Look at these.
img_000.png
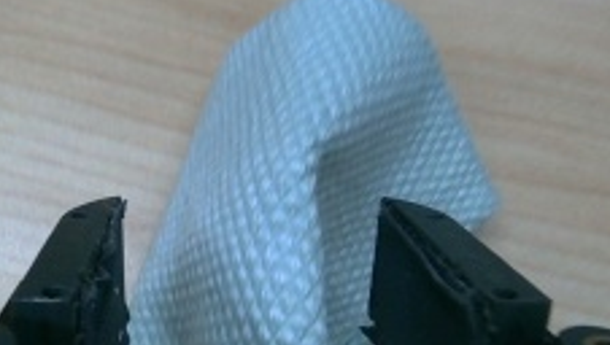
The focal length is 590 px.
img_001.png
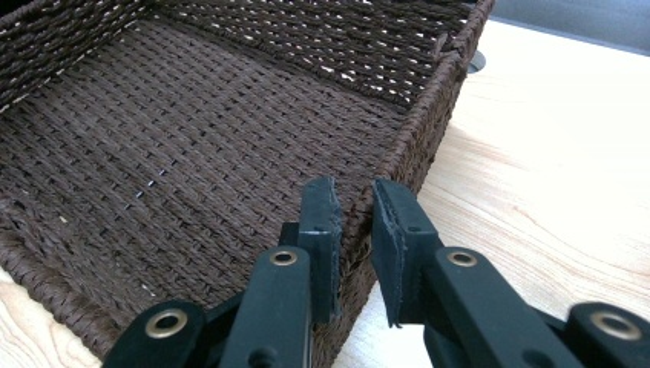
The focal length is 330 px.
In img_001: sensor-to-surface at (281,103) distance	0.296 meters
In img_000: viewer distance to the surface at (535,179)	0.168 meters
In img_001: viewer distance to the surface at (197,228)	0.234 meters
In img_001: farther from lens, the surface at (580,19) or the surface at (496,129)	the surface at (580,19)
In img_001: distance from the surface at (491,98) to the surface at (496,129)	0.039 meters
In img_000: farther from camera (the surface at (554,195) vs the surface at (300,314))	the surface at (554,195)
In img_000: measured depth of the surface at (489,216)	0.160 meters
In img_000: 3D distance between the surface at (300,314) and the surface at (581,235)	0.107 meters
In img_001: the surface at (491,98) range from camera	0.308 meters
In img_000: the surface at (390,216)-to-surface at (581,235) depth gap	0.066 meters
